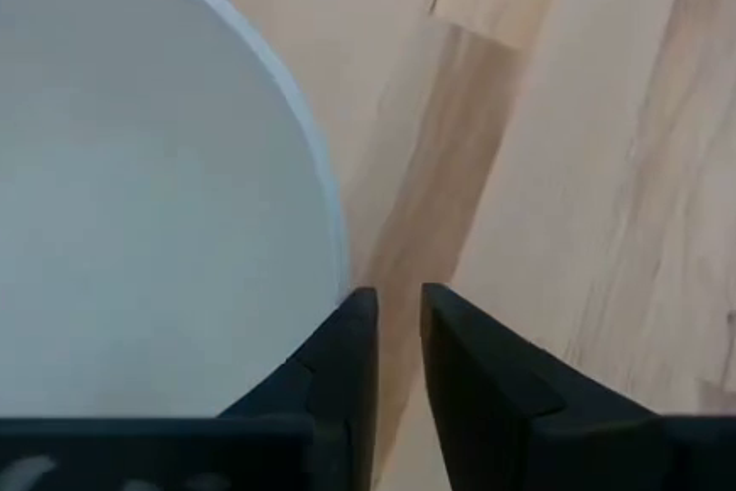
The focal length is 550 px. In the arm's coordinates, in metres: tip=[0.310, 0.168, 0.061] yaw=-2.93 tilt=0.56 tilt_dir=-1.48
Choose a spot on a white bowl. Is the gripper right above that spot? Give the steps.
White bowl: pixel (75, 251)
Going straight down, the gripper lands at: (362, 316)
Gap right in the picture ≈ -0.088 m
Gap up in the picture ≈ 0.020 m
Picture right, in the arm's axes = (cos(yaw), sin(yaw)) = (cos(-2.93), sin(-2.93)) = (-0.978, -0.210)
Picture up, in the arm's axes = (-sin(yaw), cos(yaw)) = (0.210, -0.978)
Move = gap right * picture right + gap up * picture up = -0.088 * (-0.978, -0.210) + 0.020 * (0.210, -0.978) = (0.090, -0.001) m
Goal = tip + move = (0.310, 0.168) + (0.090, -0.001) = (0.400, 0.167) m
Length of the move = sqrt(0.090^2 + (-0.001)^2) = 0.090 m
Lined up (within 0.02 m)? 0.090 >= 0.02, so no
